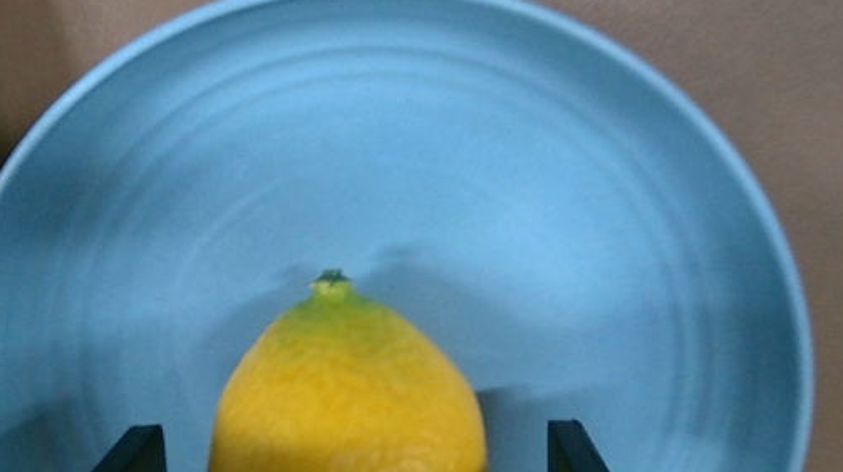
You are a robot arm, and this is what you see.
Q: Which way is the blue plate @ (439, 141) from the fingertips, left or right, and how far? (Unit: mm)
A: It comes to 20 millimetres right.
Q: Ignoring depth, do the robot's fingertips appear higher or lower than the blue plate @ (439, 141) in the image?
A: The robot's fingertips are lower in the image.
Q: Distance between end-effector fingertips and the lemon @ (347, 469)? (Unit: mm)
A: 49 millimetres, roughly.
